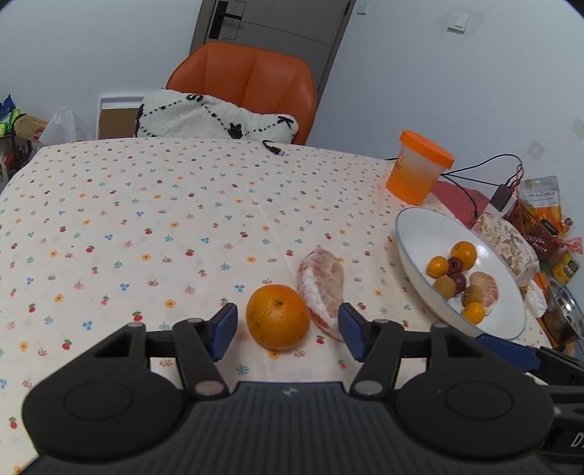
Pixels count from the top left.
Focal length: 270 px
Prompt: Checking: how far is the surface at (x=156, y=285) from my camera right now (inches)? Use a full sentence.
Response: The distance from the camera to the surface at (x=156, y=285) is 7.2 in.

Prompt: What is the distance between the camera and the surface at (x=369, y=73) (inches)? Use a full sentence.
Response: The z-distance from the camera to the surface at (x=369, y=73) is 48.8 in.

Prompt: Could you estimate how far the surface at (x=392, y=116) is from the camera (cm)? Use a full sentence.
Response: The range from the camera to the surface at (x=392, y=116) is 115.6 cm.

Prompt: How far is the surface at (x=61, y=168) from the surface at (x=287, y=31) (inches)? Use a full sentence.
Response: In the real scene, the surface at (x=61, y=168) and the surface at (x=287, y=31) are separated by 61.8 in, point to point.

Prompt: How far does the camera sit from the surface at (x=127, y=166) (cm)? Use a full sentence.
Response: The surface at (x=127, y=166) sits 28.7 cm from the camera.

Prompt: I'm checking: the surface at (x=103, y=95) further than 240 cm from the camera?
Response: nope

